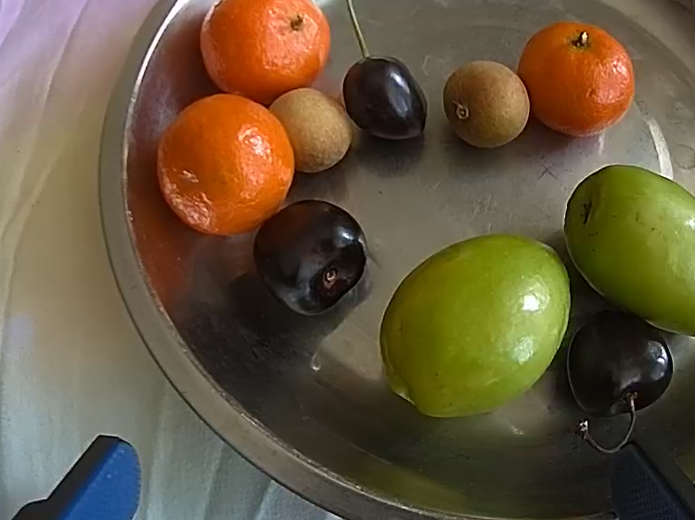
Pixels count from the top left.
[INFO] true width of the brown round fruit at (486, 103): 25 mm
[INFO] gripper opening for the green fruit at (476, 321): 45 mm
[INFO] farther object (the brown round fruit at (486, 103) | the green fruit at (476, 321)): the brown round fruit
